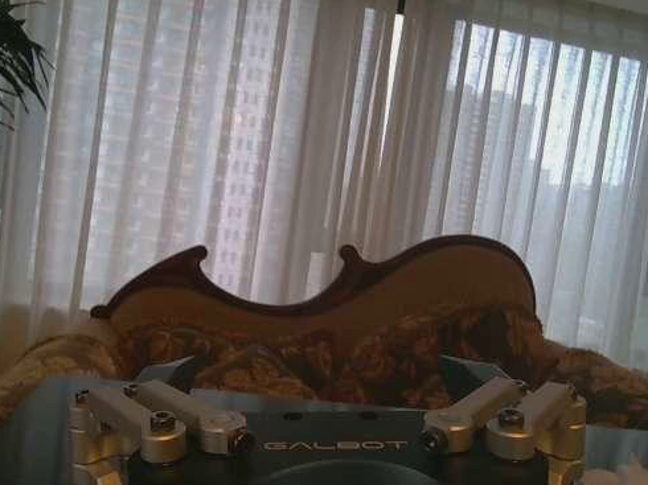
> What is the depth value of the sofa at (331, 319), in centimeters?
Approx. 191.0 centimeters.
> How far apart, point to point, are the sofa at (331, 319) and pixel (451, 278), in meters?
Approx. 0.484 meters.
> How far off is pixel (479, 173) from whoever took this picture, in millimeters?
Approx. 2731 millimeters.
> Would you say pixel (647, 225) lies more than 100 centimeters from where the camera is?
Yes.
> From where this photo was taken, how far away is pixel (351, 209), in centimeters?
Approx. 258.2 centimeters.
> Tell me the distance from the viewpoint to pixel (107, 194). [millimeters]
Approx. 2314 millimeters.
